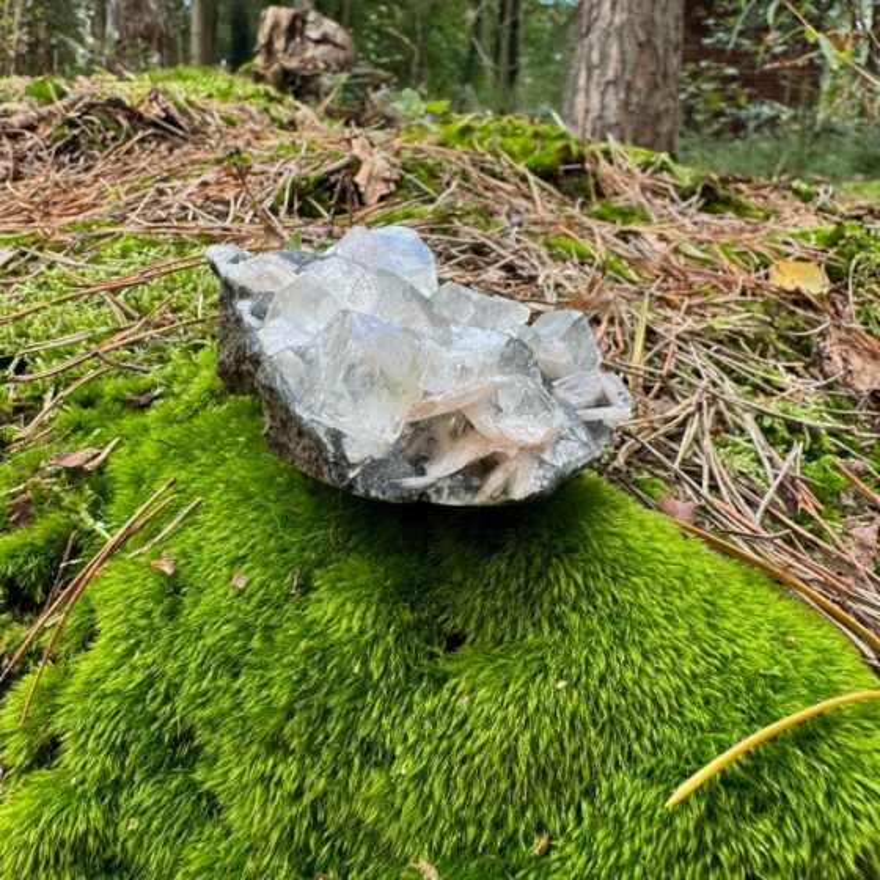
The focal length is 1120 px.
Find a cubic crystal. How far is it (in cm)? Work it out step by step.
Position in the image: (412, 374)
Endpoints: (220, 302), (607, 440)
Span in pixels = √((607 − 220)² + (440 − 302)²) = 411 px
True span ≈ 8.6 cm
Distance = focal length × true span / span in pixels = 1120 × 8.6 / 411 = 23.4 cm
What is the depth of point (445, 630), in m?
0.242
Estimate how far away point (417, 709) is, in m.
0.229
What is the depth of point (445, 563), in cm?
24.8
